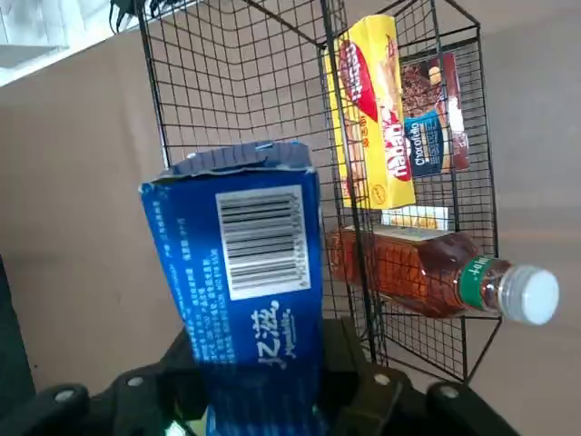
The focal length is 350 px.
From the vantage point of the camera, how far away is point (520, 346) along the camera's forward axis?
1.778 feet

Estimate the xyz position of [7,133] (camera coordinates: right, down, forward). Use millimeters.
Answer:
(-874, -271, 1065)

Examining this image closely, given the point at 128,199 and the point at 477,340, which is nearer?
the point at 477,340

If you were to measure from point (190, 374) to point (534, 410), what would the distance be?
2.148 feet

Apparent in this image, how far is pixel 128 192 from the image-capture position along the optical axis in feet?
2.865

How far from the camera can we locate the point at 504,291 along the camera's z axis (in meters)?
0.244

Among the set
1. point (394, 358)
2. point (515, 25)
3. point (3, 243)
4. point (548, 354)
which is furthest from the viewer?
point (3, 243)

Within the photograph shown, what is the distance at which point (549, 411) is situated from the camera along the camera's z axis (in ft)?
1.774

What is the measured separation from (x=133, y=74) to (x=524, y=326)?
0.912 metres

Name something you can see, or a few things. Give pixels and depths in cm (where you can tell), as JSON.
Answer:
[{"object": "bottle", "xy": [408, 271], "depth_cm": 30.9}, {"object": "Oreo box", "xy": [241, 236]}]

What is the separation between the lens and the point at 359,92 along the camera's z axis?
1.234ft

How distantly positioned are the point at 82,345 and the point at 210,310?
125.1 centimetres

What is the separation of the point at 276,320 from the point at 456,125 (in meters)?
0.459

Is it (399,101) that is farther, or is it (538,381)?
(538,381)

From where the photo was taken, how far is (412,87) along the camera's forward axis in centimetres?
47.9

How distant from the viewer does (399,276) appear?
31.8 cm

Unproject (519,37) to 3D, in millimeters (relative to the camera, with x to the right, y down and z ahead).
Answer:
(307, -249, 471)

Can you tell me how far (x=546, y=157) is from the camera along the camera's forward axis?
0.483 metres
